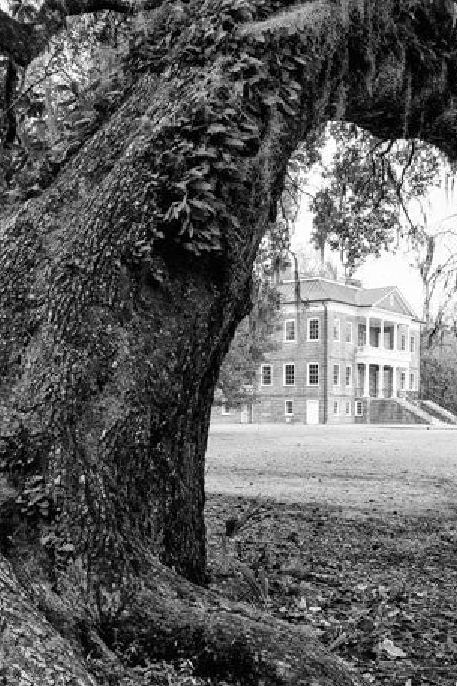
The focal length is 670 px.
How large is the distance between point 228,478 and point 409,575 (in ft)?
25.5

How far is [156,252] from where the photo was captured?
3.47 metres

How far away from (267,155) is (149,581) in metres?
2.46

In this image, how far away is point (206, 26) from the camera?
13.7 ft

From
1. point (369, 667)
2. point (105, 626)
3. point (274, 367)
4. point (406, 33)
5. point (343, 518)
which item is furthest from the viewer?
point (274, 367)

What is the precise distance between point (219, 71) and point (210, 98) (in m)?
0.27

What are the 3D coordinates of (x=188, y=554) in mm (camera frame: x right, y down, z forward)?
(-217, 1137, 3485)

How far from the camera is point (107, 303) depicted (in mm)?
3256

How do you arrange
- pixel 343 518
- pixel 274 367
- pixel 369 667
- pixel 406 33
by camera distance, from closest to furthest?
pixel 369 667 < pixel 406 33 < pixel 343 518 < pixel 274 367

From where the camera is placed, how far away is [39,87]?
772 cm

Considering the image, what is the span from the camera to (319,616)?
465 cm

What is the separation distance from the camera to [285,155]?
164 inches

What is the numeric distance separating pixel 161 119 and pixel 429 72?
8.63ft

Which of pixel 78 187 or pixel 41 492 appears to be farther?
pixel 78 187

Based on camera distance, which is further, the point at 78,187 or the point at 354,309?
the point at 354,309

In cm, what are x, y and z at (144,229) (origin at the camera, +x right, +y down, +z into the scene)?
(-42, -55, 341)

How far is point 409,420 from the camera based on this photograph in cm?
4926

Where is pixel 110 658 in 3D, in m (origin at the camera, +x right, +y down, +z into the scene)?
(-0.44, 1.18, 2.38)

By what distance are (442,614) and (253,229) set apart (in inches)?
129

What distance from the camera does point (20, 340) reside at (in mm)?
3159

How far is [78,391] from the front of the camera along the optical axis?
302cm

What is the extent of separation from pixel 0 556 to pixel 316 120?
354 cm

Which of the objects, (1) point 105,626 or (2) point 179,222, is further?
(2) point 179,222
